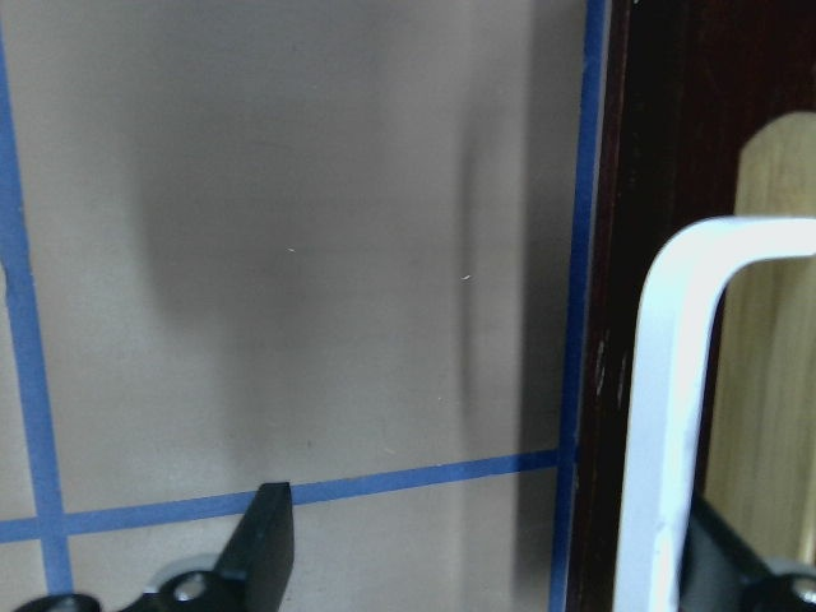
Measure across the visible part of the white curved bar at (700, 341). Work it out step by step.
Actual span ≈ 8.9 cm
Endpoints: (617, 557), (749, 217)
Span in pixels = √((749 - 617)² + (557 - 217)²) = 365 px
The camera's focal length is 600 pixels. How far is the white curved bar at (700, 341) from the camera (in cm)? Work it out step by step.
Depth = focal length · actual span / span in pixels = 600 · 8.9 / 365 = 14.6 cm
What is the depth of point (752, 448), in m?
0.17
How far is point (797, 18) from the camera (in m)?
0.20
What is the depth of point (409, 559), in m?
0.30
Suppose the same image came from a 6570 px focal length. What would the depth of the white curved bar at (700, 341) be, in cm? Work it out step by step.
Depth = focal length · actual span / span in pixels = 6570 · 8.9 / 365 = 160.2 cm
